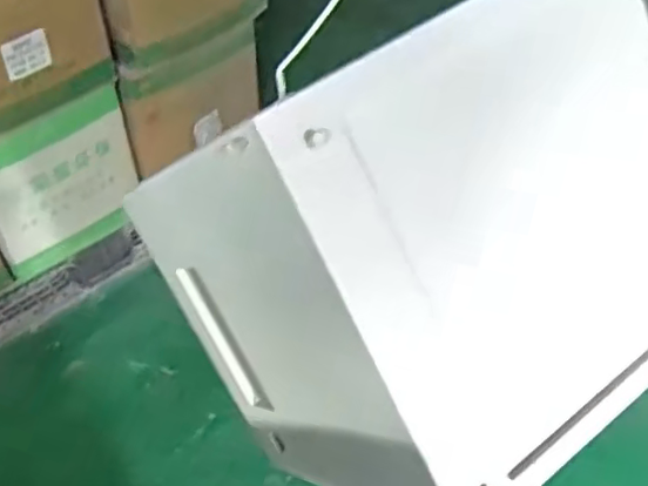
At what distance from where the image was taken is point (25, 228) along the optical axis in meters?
1.678

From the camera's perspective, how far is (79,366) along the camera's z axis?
167.8cm

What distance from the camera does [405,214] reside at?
474 mm

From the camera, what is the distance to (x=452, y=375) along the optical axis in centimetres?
48.1

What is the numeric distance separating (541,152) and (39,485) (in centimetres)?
138.1

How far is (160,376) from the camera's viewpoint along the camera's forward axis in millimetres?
1633

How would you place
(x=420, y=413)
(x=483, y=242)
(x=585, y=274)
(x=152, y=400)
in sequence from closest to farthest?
(x=420, y=413), (x=483, y=242), (x=585, y=274), (x=152, y=400)

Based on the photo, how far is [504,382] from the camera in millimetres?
502

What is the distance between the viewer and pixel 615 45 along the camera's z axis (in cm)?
59.1

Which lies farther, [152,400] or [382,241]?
[152,400]

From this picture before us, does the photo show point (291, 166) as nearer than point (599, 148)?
Yes

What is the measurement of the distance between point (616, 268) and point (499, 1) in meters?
0.221

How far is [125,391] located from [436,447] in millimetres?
1297

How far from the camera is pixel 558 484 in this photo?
1.515m

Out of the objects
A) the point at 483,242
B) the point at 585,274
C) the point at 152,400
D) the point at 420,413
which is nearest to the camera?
the point at 420,413

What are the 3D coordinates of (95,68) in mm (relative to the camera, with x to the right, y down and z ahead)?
(-512, -379, 1646)

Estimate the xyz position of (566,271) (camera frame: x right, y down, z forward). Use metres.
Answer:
(0.180, 0.025, 0.563)

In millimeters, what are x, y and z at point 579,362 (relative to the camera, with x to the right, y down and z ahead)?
(187, 90, 542)

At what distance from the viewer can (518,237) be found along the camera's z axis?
0.543 m

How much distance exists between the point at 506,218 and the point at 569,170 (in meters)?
0.075

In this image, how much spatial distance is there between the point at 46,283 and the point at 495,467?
5.021 ft

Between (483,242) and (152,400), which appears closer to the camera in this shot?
(483,242)

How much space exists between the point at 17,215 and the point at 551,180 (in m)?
1.401
